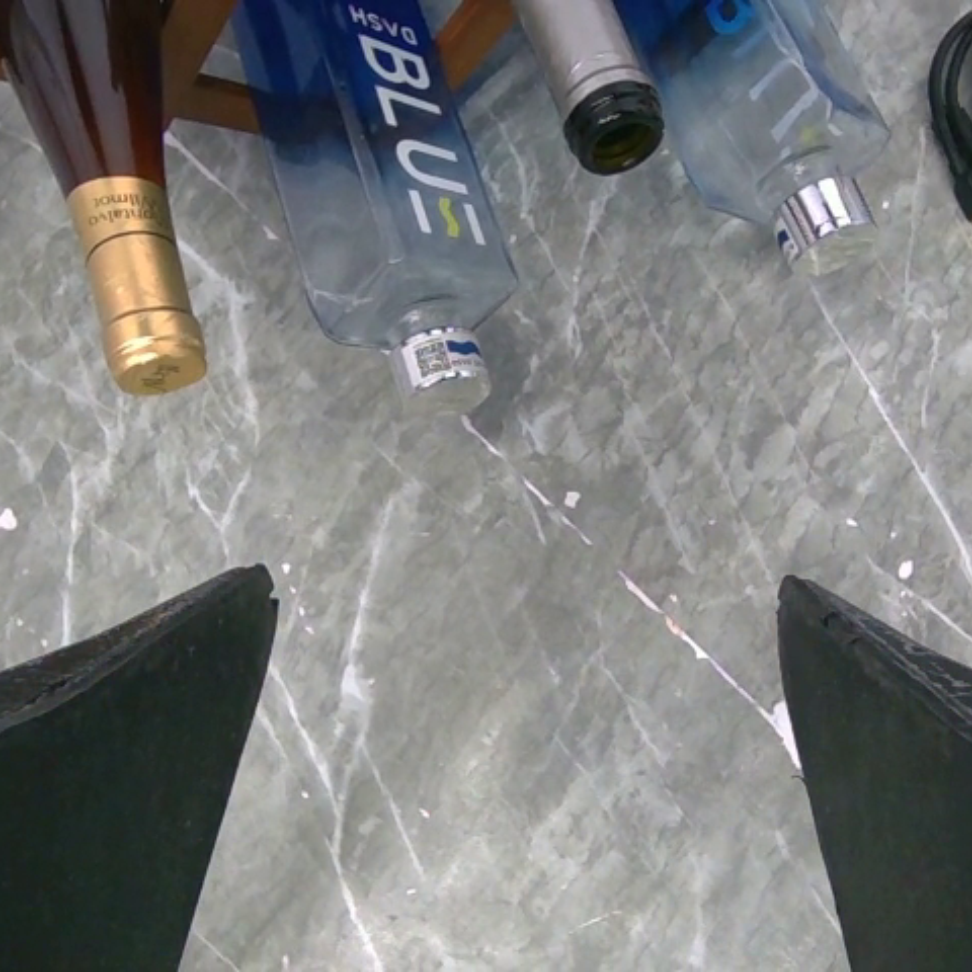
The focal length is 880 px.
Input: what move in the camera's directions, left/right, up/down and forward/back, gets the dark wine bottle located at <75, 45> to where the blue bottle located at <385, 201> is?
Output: 3.7 in to the right, 1.6 in down, 1.1 in forward.
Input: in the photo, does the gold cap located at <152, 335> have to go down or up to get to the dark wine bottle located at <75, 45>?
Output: Up.
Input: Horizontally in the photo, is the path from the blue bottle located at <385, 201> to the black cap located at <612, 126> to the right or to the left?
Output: Right.
